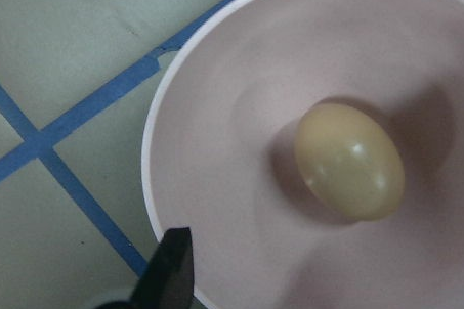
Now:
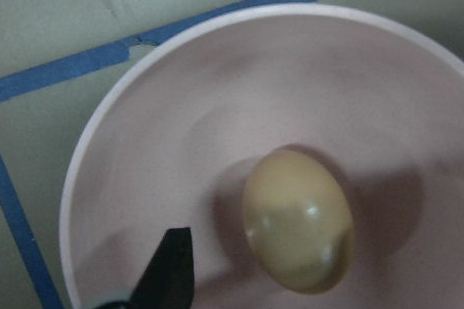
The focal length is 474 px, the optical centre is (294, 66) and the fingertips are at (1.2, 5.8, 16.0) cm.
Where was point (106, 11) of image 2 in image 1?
[127, 33]
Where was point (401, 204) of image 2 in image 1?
[434, 121]
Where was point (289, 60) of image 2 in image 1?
[297, 27]
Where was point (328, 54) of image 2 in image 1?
[329, 11]
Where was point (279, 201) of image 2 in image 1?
[326, 149]
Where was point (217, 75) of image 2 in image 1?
[239, 59]
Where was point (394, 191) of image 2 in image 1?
[426, 112]
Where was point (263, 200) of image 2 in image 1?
[312, 152]
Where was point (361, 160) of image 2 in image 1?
[387, 93]
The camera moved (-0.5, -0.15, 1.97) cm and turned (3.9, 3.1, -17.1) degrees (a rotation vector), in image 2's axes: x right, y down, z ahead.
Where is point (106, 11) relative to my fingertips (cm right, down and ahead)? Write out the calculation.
In image 1: (127, 33)
Lens distortion: small
With the camera's turn undone = (127, 33) rotated by (-3.9, -3.1, 17.1) degrees = (112, 12)
Disparity in x = 112 − 106 = 6 px, too small to triangulate
Depth ≈ 20.6 cm
Right of the camera = (x − centre x) × depth / focal length = (106 − 294) × 20.6 / 474 = -8.2 cm
Down from the camera = (y − centre y) × depth / focal length = (11 − 66) × 20.6 / 474 = -2.4 cm
From the fingertips = (right, down, depth) − fingertips = (-8.2, -2.4, 20.6) − (1.2, 5.8, 16.0) = (-9.4, -8.2, 4.6) cm
Between the fingers? no
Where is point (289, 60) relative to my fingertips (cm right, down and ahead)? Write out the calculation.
In image 1: (297, 27)
Lens distortion: small
With the camera's turn undone = (297, 27) rotated by (-3.9, -3.1, 17.1) degrees = (278, 58)
Disparity in x = 278 − 289 = -11 px
Pixels from centre = 278 − 294 = -16 px
Depth = (focal length × move right − pixels from centre × move ahead) / disparity = (474 × (-0.5) − (-16) × 1.97) / (-11) = (-237 − (-31.52)) / (-11) = -205.48 / (-11) = 18.7 cm
Right of the camera = (x − centre x) × depth / focal length = (289 − 294) × 18.7 / 474 = -0.2 cm
Down from the camera = (y − centre y) × depth / focal length = (60 − 66) × 18.7 / 474 = -0.2 cm
From the fingertips = (right, down, depth) − fingertips = (-0.2, -0.2, 18.7) − (1.2, 5.8, 16.0) = (-1.4, -6.0, 2.7) cm
Between the fingers? no
